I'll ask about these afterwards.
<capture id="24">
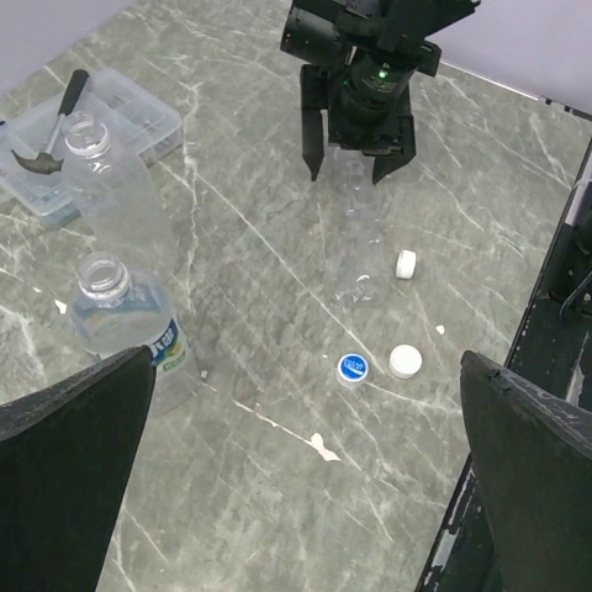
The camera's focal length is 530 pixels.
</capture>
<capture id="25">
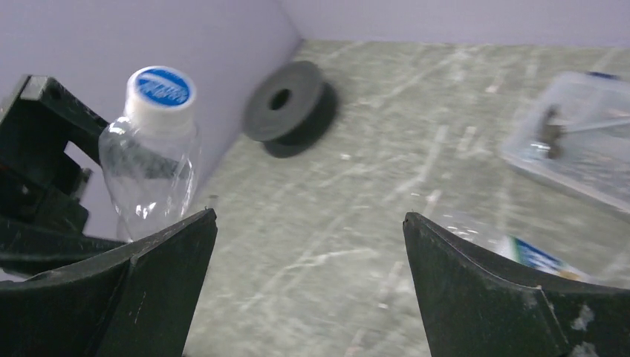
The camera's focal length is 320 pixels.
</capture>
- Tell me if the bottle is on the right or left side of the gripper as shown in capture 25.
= left
